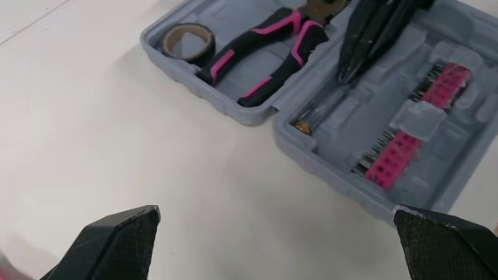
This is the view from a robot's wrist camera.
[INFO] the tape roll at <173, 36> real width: 43mm
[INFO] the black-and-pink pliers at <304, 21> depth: 278mm
